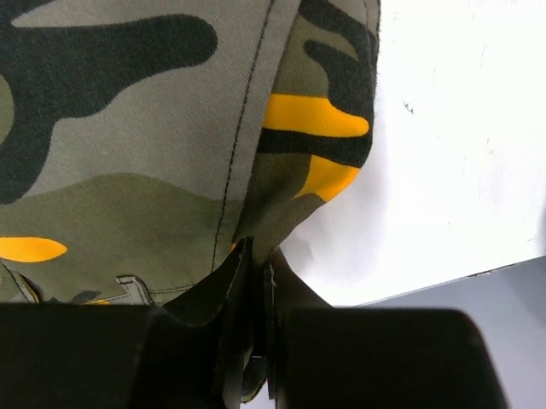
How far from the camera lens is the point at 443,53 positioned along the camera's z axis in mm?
126

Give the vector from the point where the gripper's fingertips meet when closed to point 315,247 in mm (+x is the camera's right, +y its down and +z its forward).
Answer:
(29, 4, 35)

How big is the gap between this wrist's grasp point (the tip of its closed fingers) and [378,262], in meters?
0.083

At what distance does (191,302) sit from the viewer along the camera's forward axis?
0.078m

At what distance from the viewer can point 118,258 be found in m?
0.159

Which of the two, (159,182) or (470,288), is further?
(470,288)

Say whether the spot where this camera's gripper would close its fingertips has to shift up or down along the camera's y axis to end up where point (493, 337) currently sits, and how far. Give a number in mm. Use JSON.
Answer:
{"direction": "down", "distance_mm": 68}

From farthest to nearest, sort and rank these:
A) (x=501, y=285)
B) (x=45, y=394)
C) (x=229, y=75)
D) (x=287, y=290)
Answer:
1. (x=501, y=285)
2. (x=229, y=75)
3. (x=287, y=290)
4. (x=45, y=394)

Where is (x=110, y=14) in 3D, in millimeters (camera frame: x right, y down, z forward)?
(-49, -59, 100)

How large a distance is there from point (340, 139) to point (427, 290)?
16.3 centimetres

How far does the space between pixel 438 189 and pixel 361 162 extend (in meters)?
0.053

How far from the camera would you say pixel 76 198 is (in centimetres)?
13.4

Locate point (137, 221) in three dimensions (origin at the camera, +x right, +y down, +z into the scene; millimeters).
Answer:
(-58, 5, 143)

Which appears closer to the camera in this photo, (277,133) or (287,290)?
(287,290)

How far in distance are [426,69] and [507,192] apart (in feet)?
0.284

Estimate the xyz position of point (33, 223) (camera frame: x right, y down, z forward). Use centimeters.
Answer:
(-10.1, 0.6, 14.0)

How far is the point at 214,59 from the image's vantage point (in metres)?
0.109

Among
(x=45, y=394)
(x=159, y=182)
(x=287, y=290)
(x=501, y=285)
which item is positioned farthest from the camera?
(x=501, y=285)

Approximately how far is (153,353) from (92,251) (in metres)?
0.142

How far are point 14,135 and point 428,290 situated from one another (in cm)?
25.2

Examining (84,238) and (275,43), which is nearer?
(275,43)

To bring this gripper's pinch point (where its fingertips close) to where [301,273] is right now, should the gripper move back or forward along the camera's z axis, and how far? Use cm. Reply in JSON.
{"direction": "forward", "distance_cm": 4.7}

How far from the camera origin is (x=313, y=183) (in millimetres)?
138

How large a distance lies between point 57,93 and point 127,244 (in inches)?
2.70

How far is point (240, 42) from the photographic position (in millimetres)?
106

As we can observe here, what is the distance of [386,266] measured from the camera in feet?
0.650

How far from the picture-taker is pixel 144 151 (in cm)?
12.5
